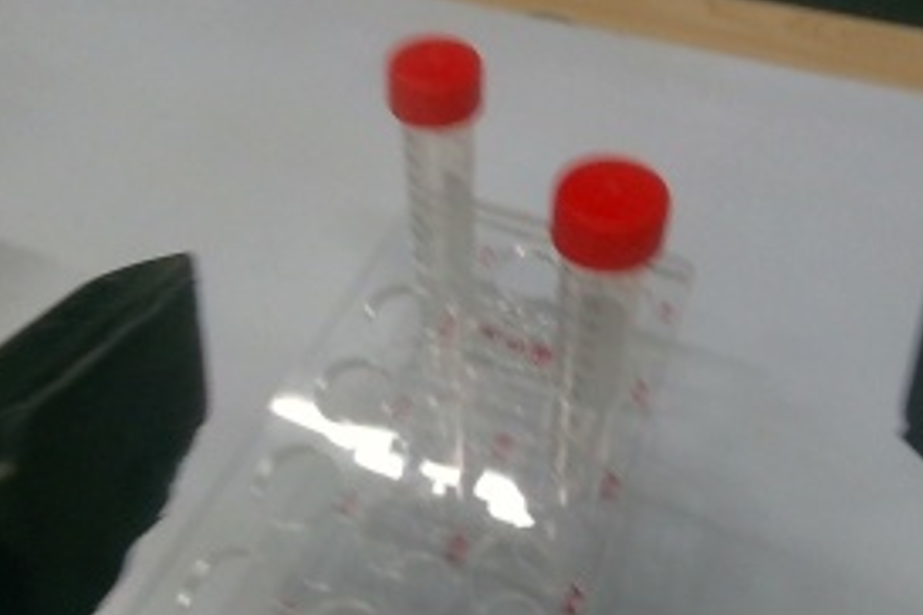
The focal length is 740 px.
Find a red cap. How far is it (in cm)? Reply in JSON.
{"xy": [437, 62], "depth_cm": 15.5}
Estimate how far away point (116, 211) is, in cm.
30.9
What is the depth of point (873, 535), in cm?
21.3
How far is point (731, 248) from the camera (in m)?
0.287
